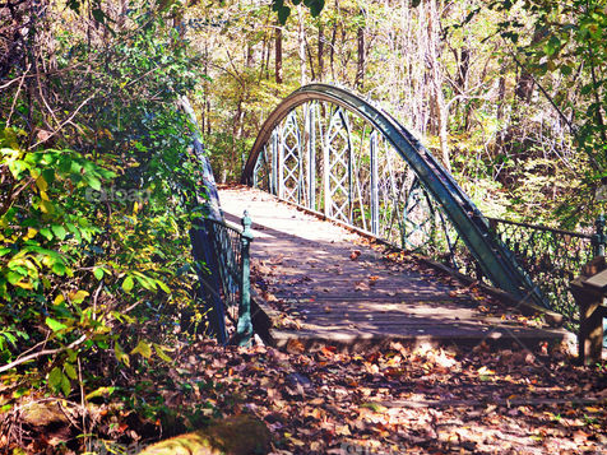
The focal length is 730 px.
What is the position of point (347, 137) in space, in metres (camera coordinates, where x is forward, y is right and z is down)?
(11.90, 0.73, -1.48)

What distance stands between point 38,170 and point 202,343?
3.86m

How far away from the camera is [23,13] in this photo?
4.59 m

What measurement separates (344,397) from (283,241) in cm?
516

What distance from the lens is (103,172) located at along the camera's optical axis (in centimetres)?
306

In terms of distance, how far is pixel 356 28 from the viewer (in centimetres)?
2084

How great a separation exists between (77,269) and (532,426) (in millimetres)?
3373

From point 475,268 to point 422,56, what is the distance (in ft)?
21.3

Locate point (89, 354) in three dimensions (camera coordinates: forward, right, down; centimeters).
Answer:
(470, -134, 80)

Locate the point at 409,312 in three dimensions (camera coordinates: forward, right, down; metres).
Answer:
(7.40, 1.09, 0.87)

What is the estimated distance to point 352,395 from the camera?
5.81 metres

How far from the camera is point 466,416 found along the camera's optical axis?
547 centimetres

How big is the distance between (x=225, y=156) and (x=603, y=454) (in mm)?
19569

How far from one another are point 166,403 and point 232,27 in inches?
609

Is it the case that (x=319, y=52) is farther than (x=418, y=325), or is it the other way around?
(x=319, y=52)

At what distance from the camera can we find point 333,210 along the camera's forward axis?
553 inches

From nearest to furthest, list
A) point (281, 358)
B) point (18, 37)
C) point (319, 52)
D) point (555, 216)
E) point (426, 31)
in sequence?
point (18, 37)
point (281, 358)
point (555, 216)
point (426, 31)
point (319, 52)

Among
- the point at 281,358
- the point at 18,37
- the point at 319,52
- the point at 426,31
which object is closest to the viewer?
the point at 18,37

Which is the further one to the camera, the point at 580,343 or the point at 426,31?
the point at 426,31

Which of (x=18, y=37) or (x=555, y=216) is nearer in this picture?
(x=18, y=37)

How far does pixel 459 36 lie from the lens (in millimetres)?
15741

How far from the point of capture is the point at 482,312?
736 centimetres

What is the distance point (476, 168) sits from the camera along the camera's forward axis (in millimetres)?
15245
